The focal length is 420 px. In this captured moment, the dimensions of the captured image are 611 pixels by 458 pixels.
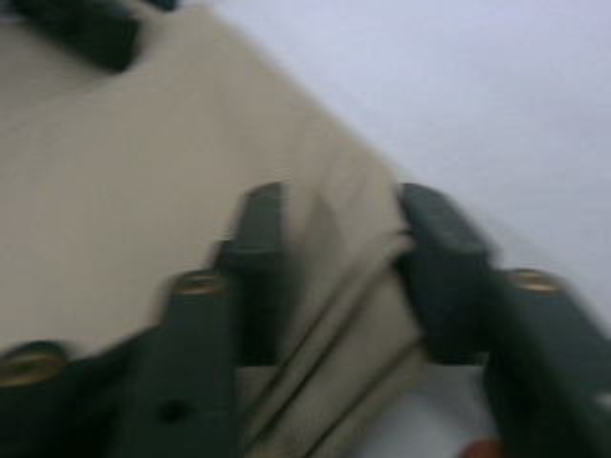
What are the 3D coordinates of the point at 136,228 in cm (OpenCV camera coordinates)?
(-4.9, 0.0, 12.2)

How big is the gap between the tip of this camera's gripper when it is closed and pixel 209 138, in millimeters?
57

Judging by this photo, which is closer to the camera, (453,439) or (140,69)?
(453,439)

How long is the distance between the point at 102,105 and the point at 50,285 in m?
0.06

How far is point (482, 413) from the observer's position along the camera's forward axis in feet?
0.27

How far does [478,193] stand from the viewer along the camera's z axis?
11.3cm

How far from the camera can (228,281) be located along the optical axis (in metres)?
0.07

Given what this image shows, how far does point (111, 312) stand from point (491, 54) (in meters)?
0.14

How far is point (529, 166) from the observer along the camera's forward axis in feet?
0.37

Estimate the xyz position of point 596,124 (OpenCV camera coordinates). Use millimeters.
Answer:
(82, -29, 114)

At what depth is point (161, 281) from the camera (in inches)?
4.38

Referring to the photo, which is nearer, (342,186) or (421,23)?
(342,186)

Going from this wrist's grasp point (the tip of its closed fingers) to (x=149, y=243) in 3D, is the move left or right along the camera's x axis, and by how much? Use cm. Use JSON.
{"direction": "left", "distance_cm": 5.5}

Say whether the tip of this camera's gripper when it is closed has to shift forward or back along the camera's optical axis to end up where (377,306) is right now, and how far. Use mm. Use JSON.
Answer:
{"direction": "back", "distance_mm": 23}

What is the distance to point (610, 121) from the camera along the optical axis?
0.11 m

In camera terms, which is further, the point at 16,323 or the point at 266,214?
the point at 16,323

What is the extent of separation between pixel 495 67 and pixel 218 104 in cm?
8.9

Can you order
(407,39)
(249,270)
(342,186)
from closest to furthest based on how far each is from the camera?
(249,270), (342,186), (407,39)

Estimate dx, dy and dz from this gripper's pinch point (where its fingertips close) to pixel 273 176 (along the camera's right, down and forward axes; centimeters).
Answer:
(-2.0, -2.1, 0.5)

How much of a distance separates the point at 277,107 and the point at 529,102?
0.249ft

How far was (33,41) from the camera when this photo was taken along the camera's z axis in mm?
157

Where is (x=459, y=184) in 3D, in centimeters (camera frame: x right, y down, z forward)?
(4.3, -1.3, 11.5)

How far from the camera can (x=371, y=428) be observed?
0.09 meters

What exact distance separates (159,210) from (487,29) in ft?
0.40

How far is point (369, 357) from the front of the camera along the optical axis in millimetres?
87

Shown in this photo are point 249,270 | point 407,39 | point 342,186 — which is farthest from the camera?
point 407,39

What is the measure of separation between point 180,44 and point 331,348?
0.400 ft
